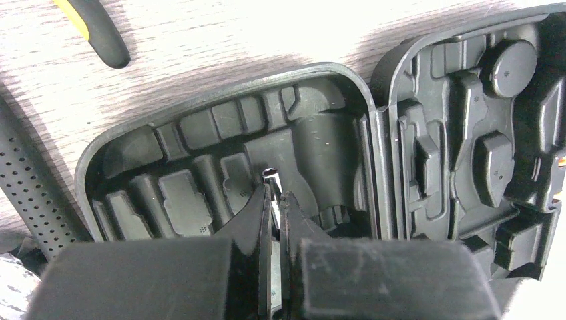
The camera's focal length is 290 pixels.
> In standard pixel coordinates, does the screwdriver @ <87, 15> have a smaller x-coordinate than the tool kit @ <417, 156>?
Yes.
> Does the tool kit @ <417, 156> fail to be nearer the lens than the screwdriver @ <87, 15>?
Yes.
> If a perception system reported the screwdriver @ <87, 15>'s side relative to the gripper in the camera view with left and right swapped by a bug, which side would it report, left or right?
Right.
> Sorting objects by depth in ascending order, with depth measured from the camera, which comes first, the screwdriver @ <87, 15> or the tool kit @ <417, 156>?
The screwdriver.
